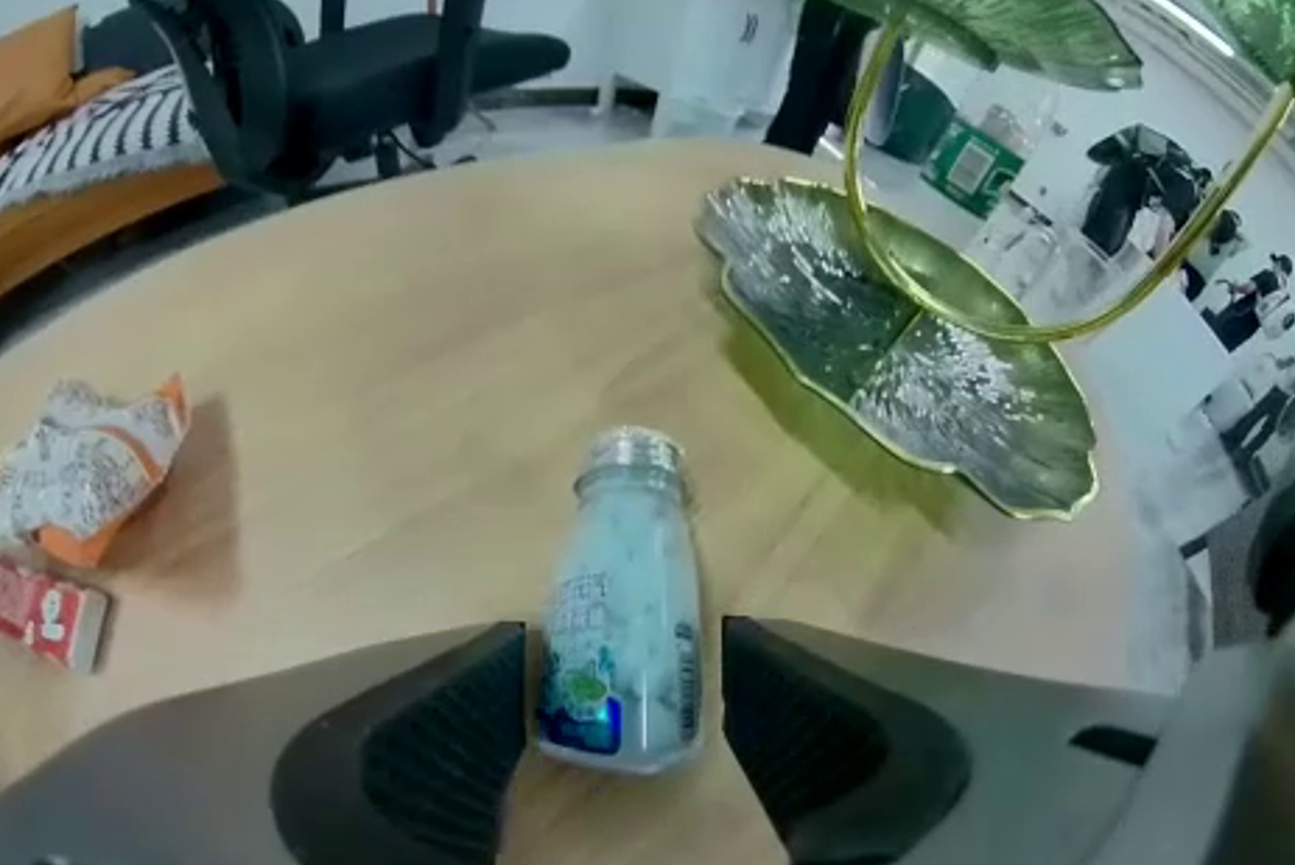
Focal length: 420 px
Could you tell me the width of the bottle?
1: 61 mm 2: 37 mm
=> 2
What's the distance from my viewpoint to the bottle?
1: 97 mm 2: 50 mm
=> 1
